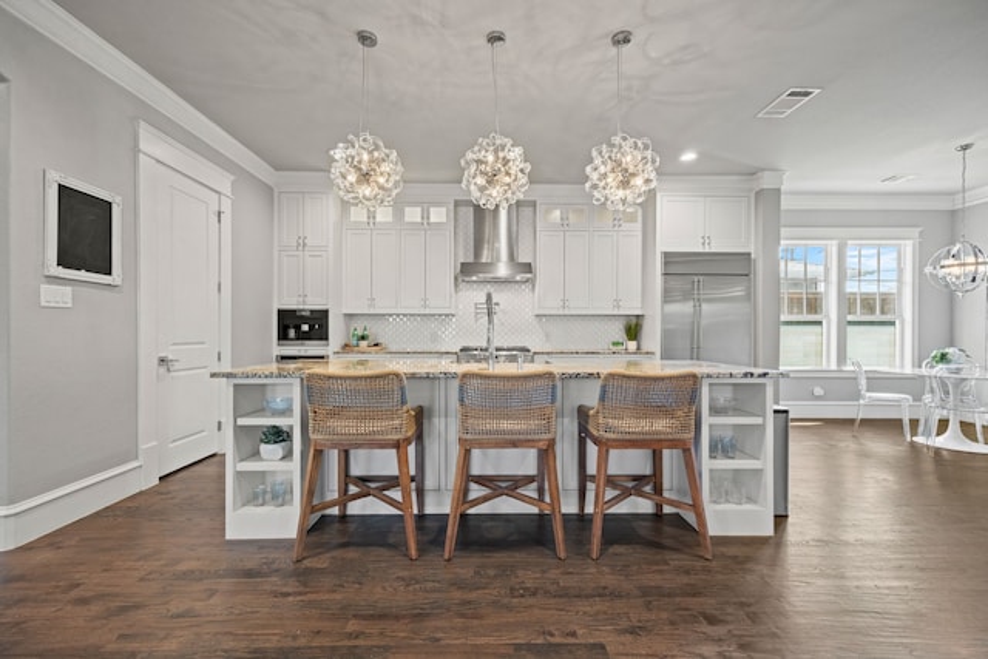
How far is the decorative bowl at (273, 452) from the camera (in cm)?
249.8
